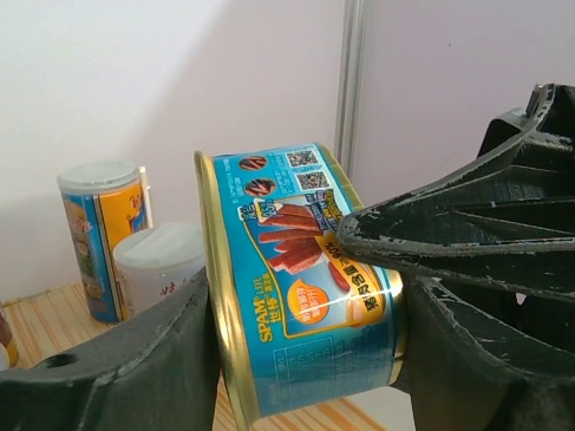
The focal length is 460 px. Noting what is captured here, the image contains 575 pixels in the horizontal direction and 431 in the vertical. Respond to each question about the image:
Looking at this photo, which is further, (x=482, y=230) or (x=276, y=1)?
(x=276, y=1)

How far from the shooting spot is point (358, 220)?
0.13 metres

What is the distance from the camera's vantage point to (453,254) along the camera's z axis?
4.61 inches

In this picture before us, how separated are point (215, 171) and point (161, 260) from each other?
16.8 centimetres

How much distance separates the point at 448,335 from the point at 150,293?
0.843ft

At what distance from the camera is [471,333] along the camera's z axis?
0.279 feet

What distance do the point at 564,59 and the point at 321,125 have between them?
0.42 metres

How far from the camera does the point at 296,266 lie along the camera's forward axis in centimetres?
12.6

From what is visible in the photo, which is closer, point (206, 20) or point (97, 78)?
point (97, 78)

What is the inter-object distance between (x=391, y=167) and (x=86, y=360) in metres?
0.81

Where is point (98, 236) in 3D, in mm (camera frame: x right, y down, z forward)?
(-161, 18, 403)

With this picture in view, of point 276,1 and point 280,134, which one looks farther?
point 280,134

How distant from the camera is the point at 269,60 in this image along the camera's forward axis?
2.439 feet

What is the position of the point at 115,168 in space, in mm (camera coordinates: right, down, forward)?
(-151, -41, 414)

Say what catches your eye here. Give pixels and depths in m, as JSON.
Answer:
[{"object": "gold-blue tin", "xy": [299, 276], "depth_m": 0.123}]

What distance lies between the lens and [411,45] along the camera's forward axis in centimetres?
76.2

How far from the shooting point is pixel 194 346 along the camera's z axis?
0.344ft

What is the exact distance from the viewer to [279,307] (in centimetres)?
11.8
